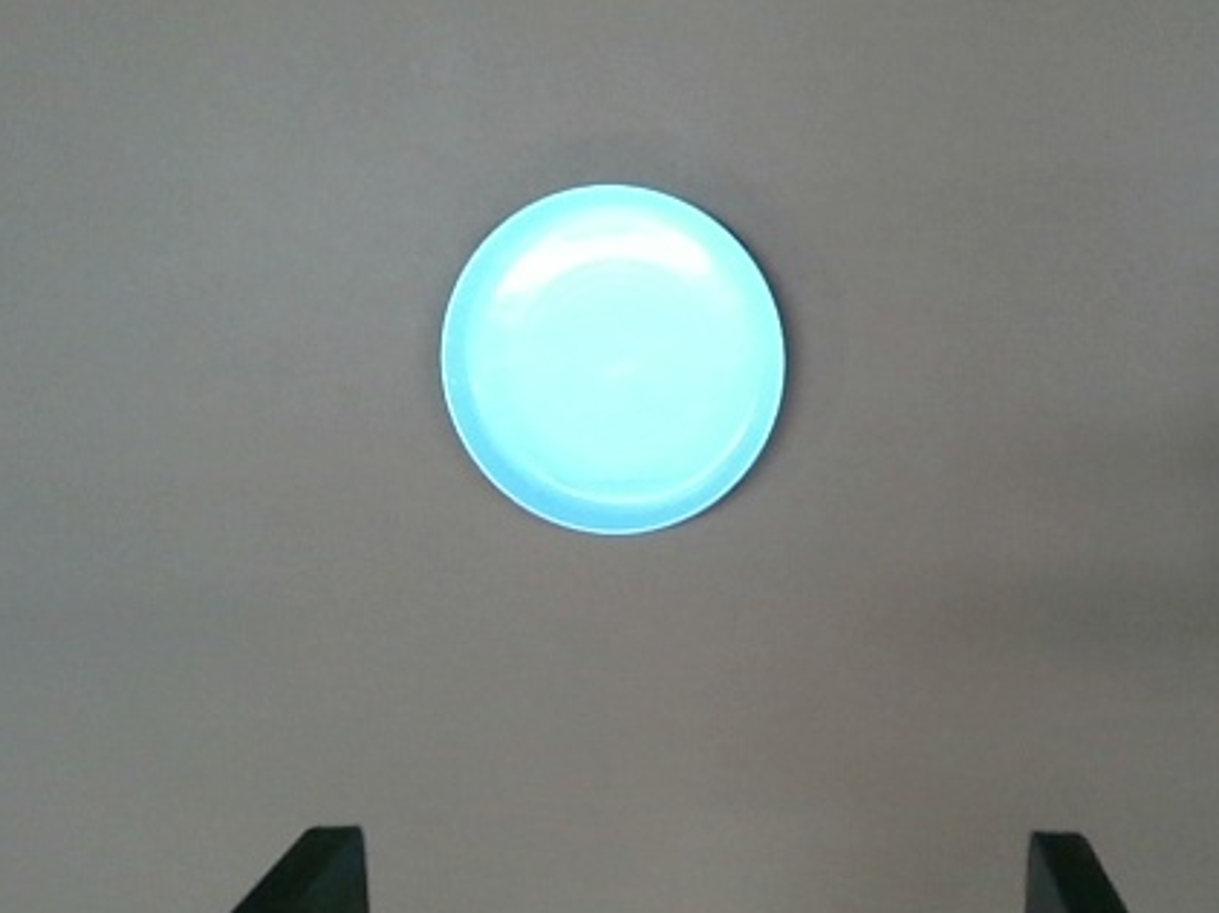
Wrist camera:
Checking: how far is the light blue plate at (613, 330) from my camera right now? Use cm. 60.6 centimetres
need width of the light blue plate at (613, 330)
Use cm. 18.4 centimetres
